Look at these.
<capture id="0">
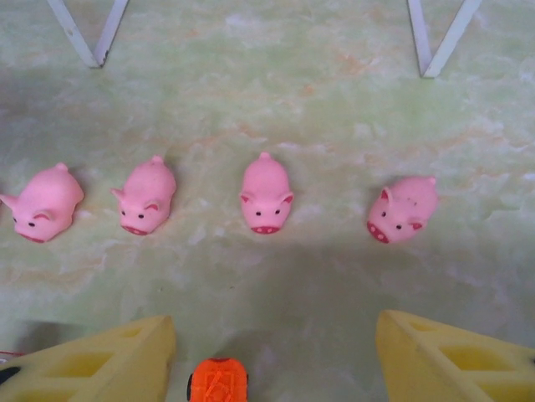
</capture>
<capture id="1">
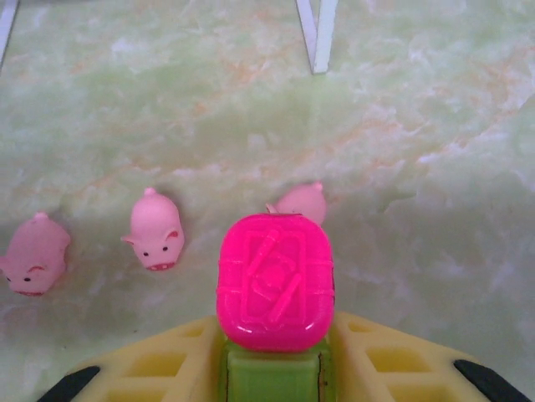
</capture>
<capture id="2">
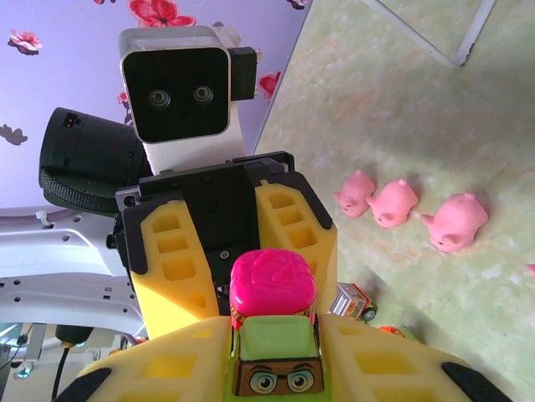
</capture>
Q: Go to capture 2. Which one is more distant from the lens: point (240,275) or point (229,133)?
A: Point (229,133) is the farther one.
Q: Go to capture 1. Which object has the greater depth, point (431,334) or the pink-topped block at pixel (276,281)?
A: Point (431,334), by depth.
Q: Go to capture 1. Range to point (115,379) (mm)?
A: Depth: 59 millimeters.
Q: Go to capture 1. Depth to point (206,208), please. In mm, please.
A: The camera is 225 millimeters from point (206,208).
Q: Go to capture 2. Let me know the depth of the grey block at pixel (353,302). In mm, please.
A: Around 291 millimeters.
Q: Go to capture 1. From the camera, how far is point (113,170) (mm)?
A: Looks like 240 millimeters.
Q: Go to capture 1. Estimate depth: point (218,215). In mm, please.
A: Point (218,215) sits about 222 millimeters away.
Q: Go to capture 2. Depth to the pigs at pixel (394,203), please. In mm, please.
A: It's roughly 286 millimeters from the lens.
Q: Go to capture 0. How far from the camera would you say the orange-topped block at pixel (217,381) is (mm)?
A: The orange-topped block at pixel (217,381) sits about 143 millimeters away.
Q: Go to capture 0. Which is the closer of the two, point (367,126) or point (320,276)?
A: Point (320,276), I think.
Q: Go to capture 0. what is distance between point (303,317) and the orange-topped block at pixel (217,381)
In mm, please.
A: My estimate is 65 millimeters.
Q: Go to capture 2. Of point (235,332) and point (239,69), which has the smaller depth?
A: It looks like point (235,332) is nearer.
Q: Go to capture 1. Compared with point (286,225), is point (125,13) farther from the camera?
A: Yes.
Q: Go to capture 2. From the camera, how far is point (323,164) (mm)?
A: Approximately 434 millimeters.
